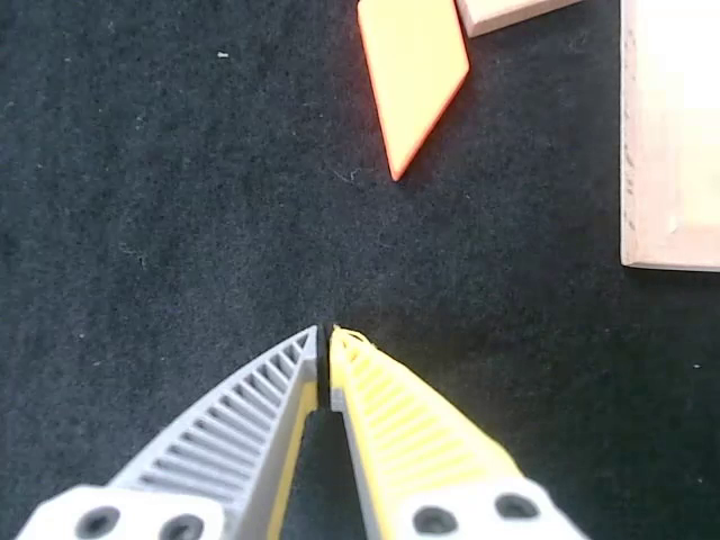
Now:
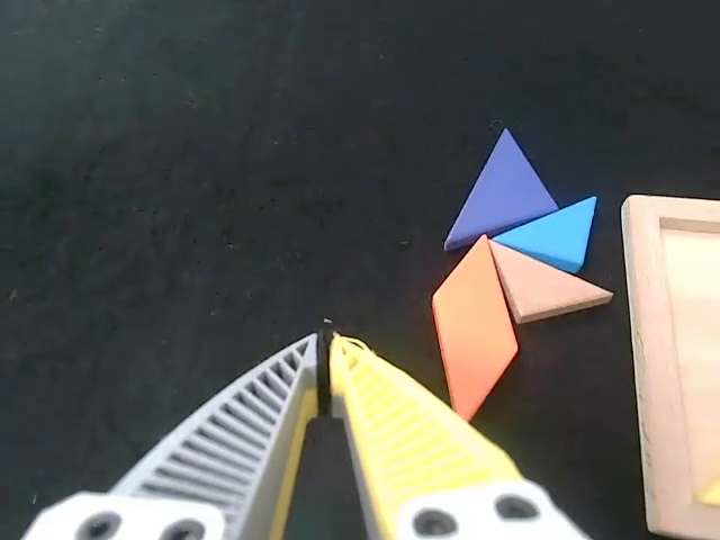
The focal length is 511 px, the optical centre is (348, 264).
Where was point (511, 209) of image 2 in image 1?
out of view
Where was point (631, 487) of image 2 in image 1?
[604, 221]
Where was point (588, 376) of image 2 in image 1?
[559, 95]
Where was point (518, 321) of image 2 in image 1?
[470, 32]
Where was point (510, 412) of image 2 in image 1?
[461, 153]
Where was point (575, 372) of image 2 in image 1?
[543, 93]
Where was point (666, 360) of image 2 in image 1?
[658, 62]
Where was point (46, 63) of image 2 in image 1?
out of view
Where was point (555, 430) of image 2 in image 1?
[515, 167]
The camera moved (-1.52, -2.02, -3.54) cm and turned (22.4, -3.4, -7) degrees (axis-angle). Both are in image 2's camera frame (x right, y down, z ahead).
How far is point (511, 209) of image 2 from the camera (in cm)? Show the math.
In image 1: out of view, so can't triangulate
Depth ≈ 19.9 cm
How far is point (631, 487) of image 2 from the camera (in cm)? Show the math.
In image 1: (604, 221)
Lens distortion: small
Corrected for the turn = (604, 221) rotated by (-22.4, 3.4, 7) degrees = (651, 465)
Disparity in y = 465 − 487 = -22 px
Pixels from centre = 465 − 264 = 201 px
Depth = (focal length × move down − pixels from centre × move ahead) / disparity = (511 × (-2.02) − 201 × (-3.54)) / (-22) = (-1032.22 − (-711.54)) / (-22) = -320.68 / (-22) = 14.6 cm
